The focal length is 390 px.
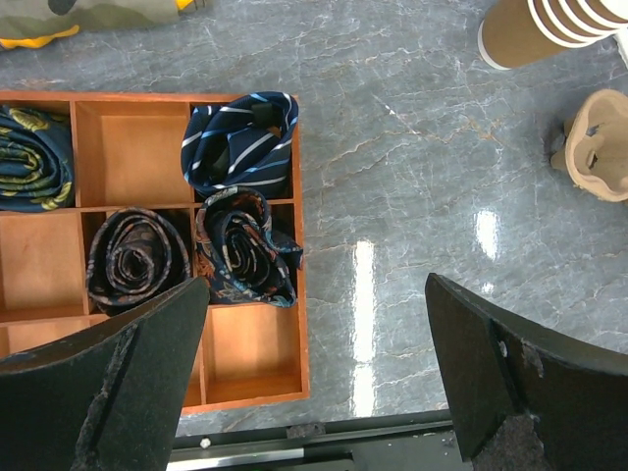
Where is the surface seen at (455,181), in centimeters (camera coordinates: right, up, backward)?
(14.4, 5.9, -40.5)

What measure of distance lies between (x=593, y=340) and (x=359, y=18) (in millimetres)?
450

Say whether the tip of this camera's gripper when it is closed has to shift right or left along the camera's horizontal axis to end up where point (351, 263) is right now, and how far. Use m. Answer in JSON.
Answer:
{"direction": "right", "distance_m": 0.034}

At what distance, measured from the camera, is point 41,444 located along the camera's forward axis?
0.212 ft

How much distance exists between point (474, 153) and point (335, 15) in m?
0.200

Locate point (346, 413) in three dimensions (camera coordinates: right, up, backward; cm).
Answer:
(2.8, -18.3, -39.6)

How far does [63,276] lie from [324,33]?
32.6cm

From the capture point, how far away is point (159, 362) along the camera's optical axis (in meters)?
0.108

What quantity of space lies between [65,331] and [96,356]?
0.320 metres

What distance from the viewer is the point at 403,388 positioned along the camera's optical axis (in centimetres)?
40.7

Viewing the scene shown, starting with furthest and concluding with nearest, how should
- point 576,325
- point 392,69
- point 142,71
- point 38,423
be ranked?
point 576,325 > point 392,69 > point 142,71 > point 38,423

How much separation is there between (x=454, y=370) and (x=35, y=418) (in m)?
0.106

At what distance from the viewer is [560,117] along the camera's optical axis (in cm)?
42.7

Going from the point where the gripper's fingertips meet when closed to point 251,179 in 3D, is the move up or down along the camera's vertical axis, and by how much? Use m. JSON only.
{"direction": "up", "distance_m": 0.062}

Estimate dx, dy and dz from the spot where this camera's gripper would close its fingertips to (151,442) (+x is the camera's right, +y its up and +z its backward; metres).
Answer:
(-0.044, -0.037, 0.047)

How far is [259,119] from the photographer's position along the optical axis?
324mm

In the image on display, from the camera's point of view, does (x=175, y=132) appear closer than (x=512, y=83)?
Yes

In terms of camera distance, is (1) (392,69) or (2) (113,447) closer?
(2) (113,447)

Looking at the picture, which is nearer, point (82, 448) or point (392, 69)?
point (82, 448)

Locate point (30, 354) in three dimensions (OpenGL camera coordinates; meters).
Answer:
(-0.060, -0.024, -0.079)

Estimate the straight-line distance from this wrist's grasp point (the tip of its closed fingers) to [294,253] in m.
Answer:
0.164

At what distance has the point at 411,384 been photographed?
16.08 inches

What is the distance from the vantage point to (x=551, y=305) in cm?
43.8

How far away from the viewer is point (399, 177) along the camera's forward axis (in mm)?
393

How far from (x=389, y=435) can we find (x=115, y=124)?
407mm

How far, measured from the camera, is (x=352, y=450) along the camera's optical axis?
1.310ft

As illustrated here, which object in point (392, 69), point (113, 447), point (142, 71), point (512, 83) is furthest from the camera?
point (512, 83)
